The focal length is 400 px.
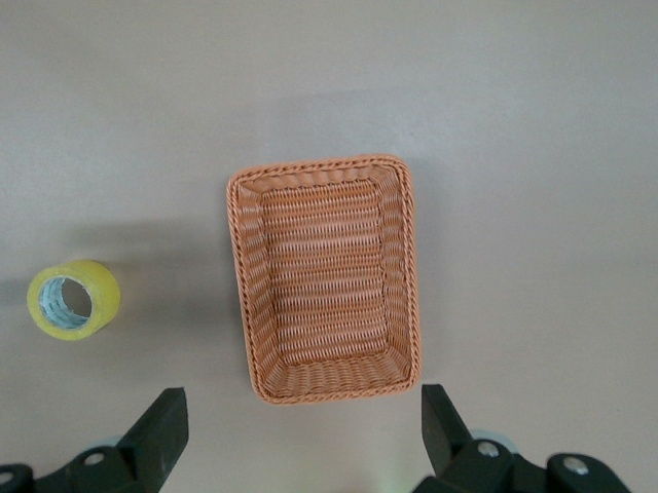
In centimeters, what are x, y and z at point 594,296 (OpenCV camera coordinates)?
(41.3, 7.6, 61.8)

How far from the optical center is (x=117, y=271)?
0.61 m

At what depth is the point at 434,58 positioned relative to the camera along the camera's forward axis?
1.822 ft

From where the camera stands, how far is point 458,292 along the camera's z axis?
24.21 inches

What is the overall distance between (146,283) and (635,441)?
841 millimetres

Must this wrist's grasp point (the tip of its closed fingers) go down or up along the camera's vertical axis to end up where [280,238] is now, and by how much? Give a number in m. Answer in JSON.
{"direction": "up", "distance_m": 0.074}

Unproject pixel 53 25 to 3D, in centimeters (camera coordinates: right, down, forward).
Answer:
(-38.2, -30.8, 54.3)

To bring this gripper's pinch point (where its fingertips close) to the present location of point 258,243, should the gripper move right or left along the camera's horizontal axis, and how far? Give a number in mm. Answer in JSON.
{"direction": "left", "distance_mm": 95}

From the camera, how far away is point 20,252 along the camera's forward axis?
0.60 meters

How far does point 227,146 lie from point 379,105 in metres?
0.23

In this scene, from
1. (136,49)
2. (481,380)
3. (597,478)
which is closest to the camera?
(597,478)

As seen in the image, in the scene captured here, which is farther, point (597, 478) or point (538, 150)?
point (538, 150)

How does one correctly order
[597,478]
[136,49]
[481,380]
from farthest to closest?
1. [481,380]
2. [136,49]
3. [597,478]

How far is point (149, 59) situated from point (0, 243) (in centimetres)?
36.0

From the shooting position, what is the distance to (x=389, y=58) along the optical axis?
55.5 cm

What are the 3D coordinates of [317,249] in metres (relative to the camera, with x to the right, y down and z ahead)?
(-0.021, 0.001, 0.599)

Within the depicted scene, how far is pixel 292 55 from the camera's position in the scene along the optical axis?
55.4 cm

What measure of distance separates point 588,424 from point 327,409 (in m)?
0.44

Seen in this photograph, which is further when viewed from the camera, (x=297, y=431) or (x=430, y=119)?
(x=297, y=431)

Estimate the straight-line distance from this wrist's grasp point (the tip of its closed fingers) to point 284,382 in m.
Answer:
0.47

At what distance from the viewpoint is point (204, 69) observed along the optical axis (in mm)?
555

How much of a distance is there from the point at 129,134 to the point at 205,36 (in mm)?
175

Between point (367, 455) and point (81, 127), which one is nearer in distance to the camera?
point (81, 127)

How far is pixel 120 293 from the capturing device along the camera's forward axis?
61.2cm

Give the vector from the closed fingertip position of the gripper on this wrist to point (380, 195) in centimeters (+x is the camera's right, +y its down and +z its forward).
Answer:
(8.3, -13.6, 41.5)

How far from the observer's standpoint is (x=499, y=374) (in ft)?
2.10

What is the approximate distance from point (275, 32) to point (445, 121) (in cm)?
27.0
